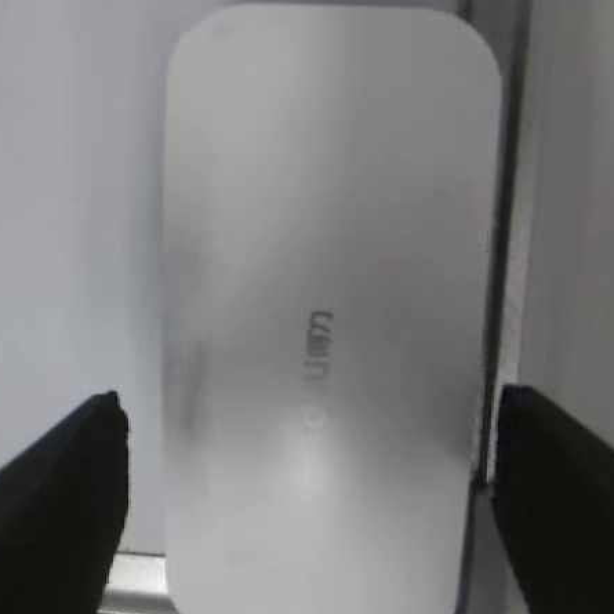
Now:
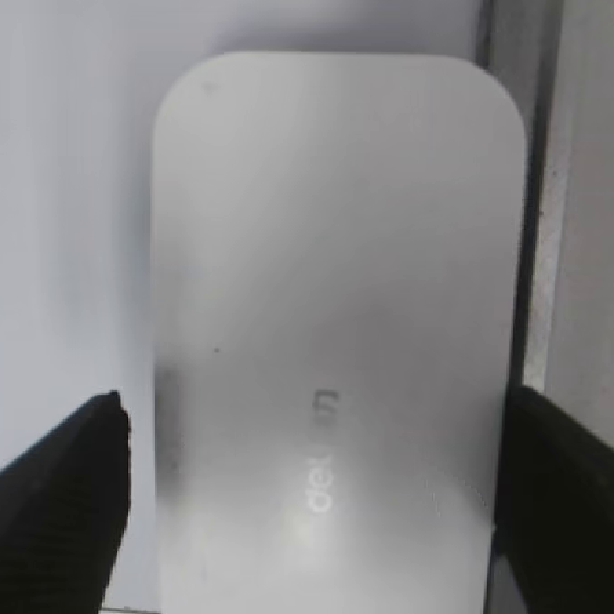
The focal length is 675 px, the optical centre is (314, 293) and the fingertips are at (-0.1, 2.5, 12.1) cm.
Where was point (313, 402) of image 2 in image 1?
[309, 323]
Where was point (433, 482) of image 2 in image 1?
[417, 415]
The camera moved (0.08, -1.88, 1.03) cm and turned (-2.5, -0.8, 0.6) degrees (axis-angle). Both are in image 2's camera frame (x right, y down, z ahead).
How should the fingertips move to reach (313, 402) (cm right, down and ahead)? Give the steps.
In image 1: (309, 323)
Lens distortion: small
With the camera's turn undone = (309, 323) rotated by (2.5, 0.8, -0.6) degrees = (319, 294)
Shift in y = 294 - 402 = -108 px
Pixels from centre = 294 - 293 = 1 px
Depth = (focal length * move down - pixels from centre * move ahead) / shift = (675 * (-1.88) - 1 * 1.03) / (-108) = (-1269 - 1.03) / (-108) = -1270.03 / (-108) = 11.8 cm
Right of the camera = (x - centre x) * depth / focal length = (313 - 314) * 11.8 / 675 = 0.0 cm
Down from the camera = (y - centre y) * depth / focal length = (402 - 293) * 11.8 / 675 = 1.9 cm
From the fingertips = (right, down, depth) - fingertips = (0.0, 1.9, 11.8) - (-0.1, 2.5, 12.1) = (0.1, -0.6, -0.3) cm
If I closed now, would that point be between the fingertips? yes
